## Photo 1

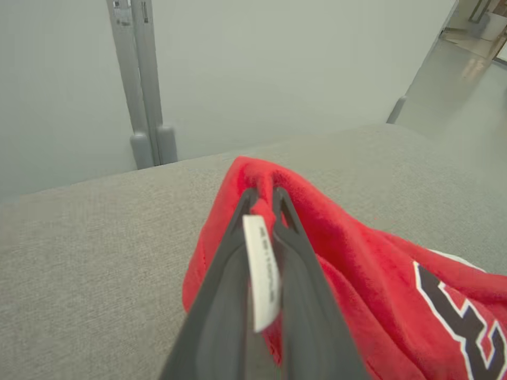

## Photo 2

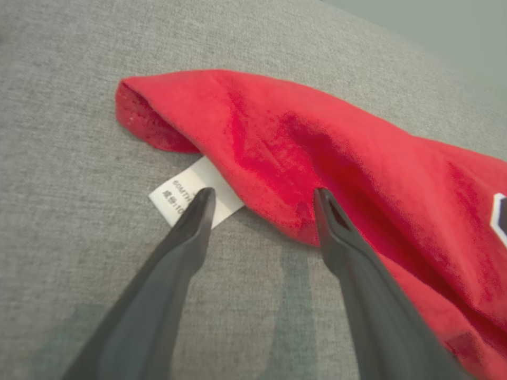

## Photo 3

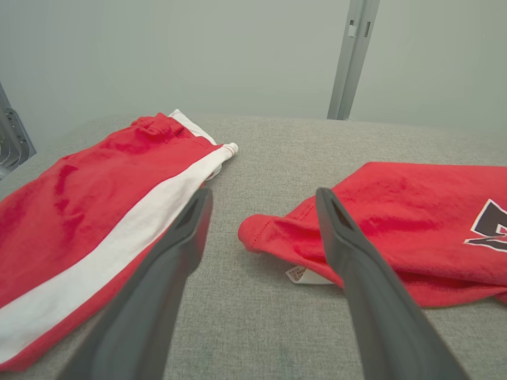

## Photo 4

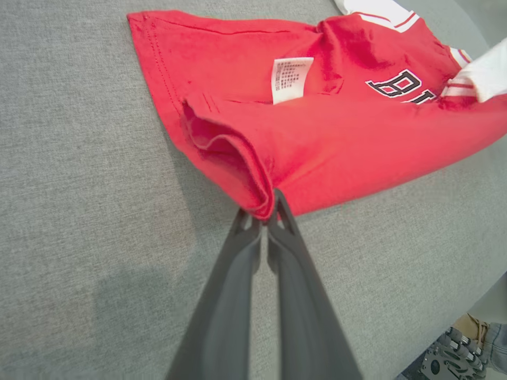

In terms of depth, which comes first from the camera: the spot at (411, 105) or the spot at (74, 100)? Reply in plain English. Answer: Looking at the spot at (411, 105) and the spot at (74, 100), what sits nearer the lens is the spot at (74, 100).
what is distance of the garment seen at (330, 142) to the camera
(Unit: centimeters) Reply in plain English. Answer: From the viewpoint of this photo, the garment seen at (330, 142) is 17.8 cm away.
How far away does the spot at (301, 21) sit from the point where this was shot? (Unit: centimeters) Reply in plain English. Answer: The camera is separated from the spot at (301, 21) by 26.5 cm.
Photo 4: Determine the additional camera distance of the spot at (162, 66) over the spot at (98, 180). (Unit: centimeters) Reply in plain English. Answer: The depth offset of the spot at (162, 66) relative to the spot at (98, 180) is 3.2 cm.
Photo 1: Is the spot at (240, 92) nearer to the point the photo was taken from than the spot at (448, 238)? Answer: No
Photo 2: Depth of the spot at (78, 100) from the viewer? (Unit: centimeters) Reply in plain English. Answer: The spot at (78, 100) appears at a camera distance of 10.8 cm.
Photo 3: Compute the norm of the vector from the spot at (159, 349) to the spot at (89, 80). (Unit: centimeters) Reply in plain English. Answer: The distance from the spot at (159, 349) to the spot at (89, 80) is 88.1 cm.
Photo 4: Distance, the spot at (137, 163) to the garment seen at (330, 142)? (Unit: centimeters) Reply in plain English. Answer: The vector from the spot at (137, 163) to the garment seen at (330, 142) has a length of 13.0 cm.
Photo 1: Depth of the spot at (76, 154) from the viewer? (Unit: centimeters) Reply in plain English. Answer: The camera sees the spot at (76, 154) at a depth of 57.4 cm.
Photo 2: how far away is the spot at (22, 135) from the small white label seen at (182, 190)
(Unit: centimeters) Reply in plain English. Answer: From the small white label seen at (182, 190) to the spot at (22, 135) it is 6.3 cm.
